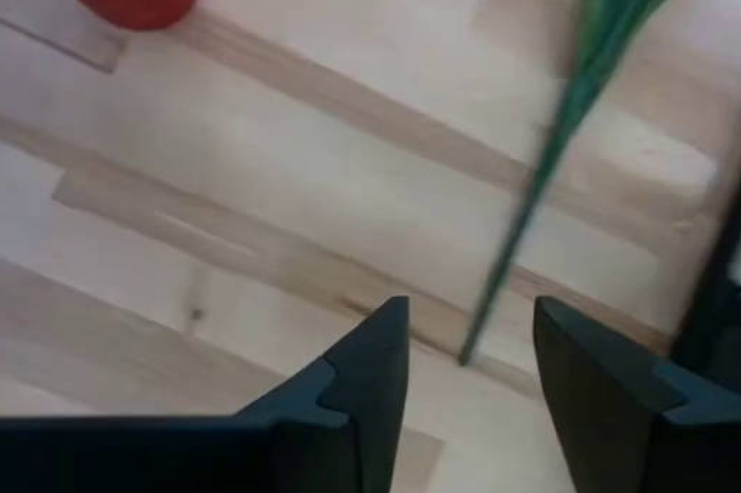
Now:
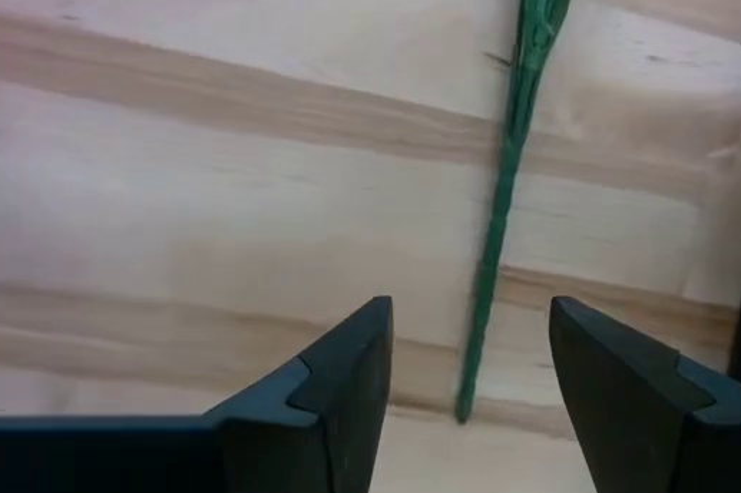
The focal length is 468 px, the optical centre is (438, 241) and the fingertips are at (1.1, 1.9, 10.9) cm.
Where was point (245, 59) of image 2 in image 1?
[387, 91]
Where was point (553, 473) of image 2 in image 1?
[527, 426]
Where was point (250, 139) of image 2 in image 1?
[374, 142]
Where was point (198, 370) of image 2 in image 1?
[294, 281]
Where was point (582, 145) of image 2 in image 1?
[587, 197]
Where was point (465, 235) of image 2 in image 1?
[491, 237]
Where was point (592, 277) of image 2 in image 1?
[575, 288]
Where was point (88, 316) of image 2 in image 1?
[235, 227]
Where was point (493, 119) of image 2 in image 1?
[530, 166]
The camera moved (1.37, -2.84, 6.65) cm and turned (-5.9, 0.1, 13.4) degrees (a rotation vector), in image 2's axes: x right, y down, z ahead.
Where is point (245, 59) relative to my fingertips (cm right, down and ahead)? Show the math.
Match in image 1: (387, 91)
Lens distortion: small
Without the rotation = (387, 91) rotated by (5.9, -0.1, -13.4) degrees = (344, 53)
Disparity in x = 344 - 245 = 99 px
Pixels from centre = 344 - 438 = -94 px
Depth = (focal length · move right - pixels from centre · move ahead) / disparity = (468 · 1.37 - (-94) · 6.65) / 99 = (641.16 - (-625.1)) / 99 = 1266.26 / 99 = 12.8 cm
Right of the camera = (x - centre x) · depth / focal length = (245 - 438) · 12.8 / 468 = -5.3 cm
Down from the camera = (y - centre y) · depth / focal length = (59 - 241) · 12.8 / 468 = -5.0 cm
From the fingertips = (right, down, depth) - fingertips = (-5.3, -5.0, 12.8) - (1.1, 1.9, 10.9) = (-6.4, -6.9, 1.9) cm
Between the fingers? no
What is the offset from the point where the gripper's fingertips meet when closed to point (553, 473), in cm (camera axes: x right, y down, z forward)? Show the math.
Match in image 1: (527, 426)
Lens distortion: small
Without the rotation = (527, 426) rotated by (5.9, -0.1, -13.4) degrees = (557, 348)
Disparity in y = 348 - 473 = -125 px
Pixels from centre = 348 - 241 = 107 px
Depth = (focal length · move down - pixels from centre · move ahead) / disparity = (468 · (-2.84) - 107 · 6.65) / (-125) = (-1329.12 - 711.55) / (-125) = -2040.67 / (-125) = 16.3 cm
Right of the camera = (x - centre x) · depth / focal length = (553 - 438) · 16.3 / 468 = 4.0 cm
Down from the camera = (y - centre y) · depth / focal length = (473 - 241) · 16.3 / 468 = 8.1 cm
From the fingertips = (right, down, depth) - fingertips = (4.0, 8.1, 16.3) - (1.1, 1.9, 10.9) = (2.9, 6.2, 5.4) cm
Between the fingers? no
